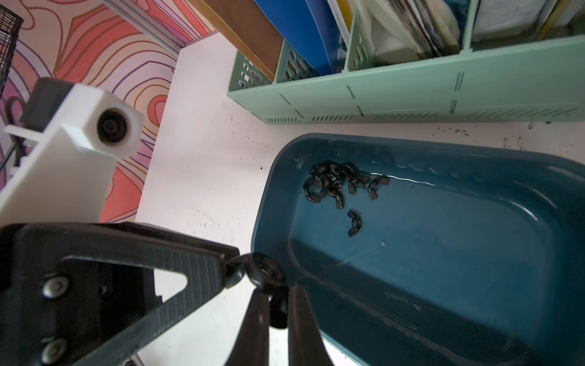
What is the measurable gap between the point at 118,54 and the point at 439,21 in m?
0.67

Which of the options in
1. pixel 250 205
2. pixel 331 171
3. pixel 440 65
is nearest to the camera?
pixel 440 65

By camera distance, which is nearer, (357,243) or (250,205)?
(357,243)

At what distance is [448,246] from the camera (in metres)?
0.19

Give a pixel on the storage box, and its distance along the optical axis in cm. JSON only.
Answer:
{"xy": [459, 247], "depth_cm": 18.4}

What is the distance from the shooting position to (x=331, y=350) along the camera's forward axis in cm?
22.8

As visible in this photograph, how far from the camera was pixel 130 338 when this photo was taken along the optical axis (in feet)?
0.27

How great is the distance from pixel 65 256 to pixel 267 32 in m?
0.23

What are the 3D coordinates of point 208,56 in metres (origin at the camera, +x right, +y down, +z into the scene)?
(-0.182, -0.287, 0.501)

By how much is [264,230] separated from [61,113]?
0.606ft

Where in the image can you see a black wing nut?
(266,273)

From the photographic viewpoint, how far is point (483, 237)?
176 millimetres

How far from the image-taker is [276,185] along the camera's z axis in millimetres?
244

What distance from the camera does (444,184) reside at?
0.643ft

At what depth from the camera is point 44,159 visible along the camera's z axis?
0.337ft

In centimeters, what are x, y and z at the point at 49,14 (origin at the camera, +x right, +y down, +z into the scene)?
(-48.4, -32.7, 42.4)

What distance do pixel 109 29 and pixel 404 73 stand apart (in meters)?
0.67

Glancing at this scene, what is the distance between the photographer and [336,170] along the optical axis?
9.91 inches

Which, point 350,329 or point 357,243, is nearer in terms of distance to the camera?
point 350,329
